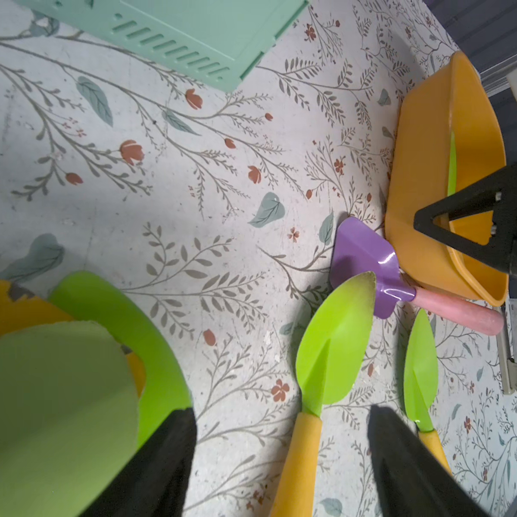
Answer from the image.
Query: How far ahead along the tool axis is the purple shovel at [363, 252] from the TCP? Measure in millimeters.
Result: 158mm more.
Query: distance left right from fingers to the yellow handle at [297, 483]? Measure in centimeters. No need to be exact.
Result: Best guess: 1cm to the right.
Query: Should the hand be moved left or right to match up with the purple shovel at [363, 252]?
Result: For the purple shovel at [363, 252], it's right.
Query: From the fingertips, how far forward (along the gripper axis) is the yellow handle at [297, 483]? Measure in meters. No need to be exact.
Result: Roughly 0.03m ahead of the tips.
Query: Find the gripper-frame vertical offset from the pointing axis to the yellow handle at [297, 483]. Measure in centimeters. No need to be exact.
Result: Shift 9cm down.
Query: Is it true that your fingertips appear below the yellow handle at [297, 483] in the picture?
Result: No.
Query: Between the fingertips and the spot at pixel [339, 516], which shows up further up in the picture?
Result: The fingertips are further up in the picture.
